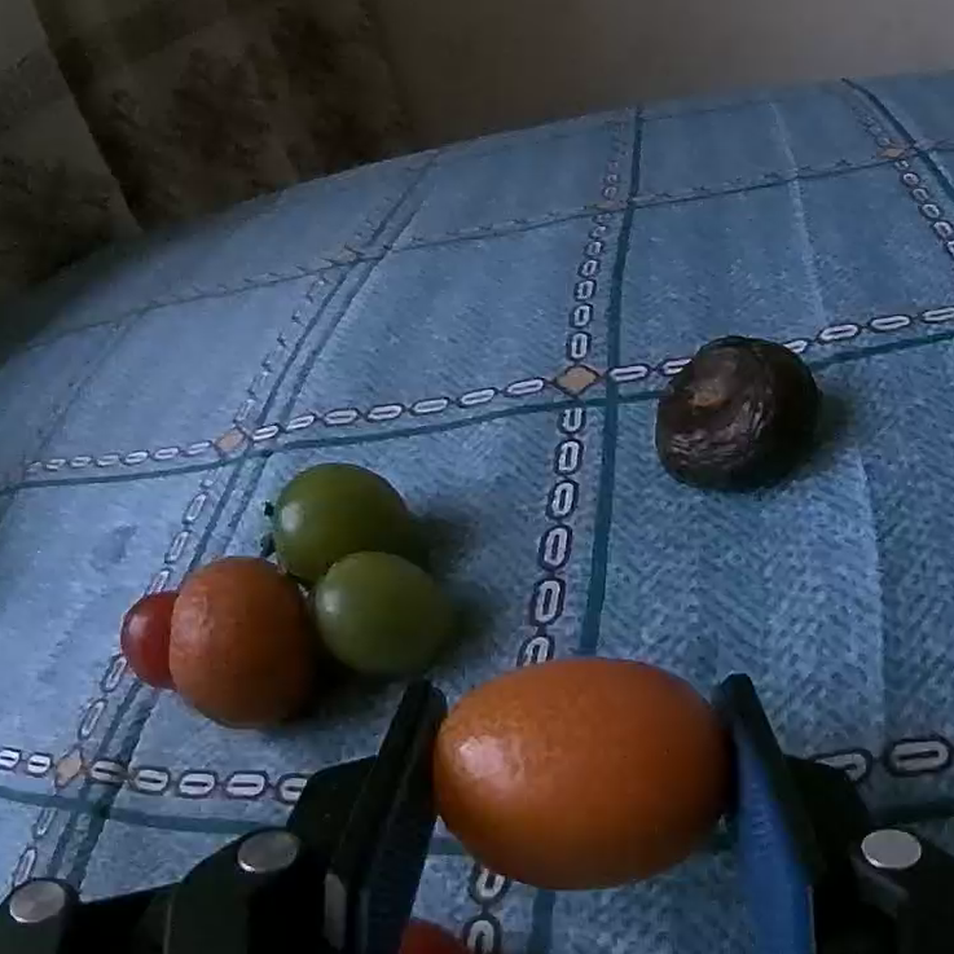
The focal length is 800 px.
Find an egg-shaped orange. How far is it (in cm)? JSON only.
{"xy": [575, 772], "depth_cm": 9.4}
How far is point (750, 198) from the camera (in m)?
0.301
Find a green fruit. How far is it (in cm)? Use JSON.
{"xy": [381, 614], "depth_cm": 16.3}
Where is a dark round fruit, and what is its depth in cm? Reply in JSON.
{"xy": [741, 404], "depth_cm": 18.0}
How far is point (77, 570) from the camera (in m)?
0.233
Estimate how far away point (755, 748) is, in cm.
9.6
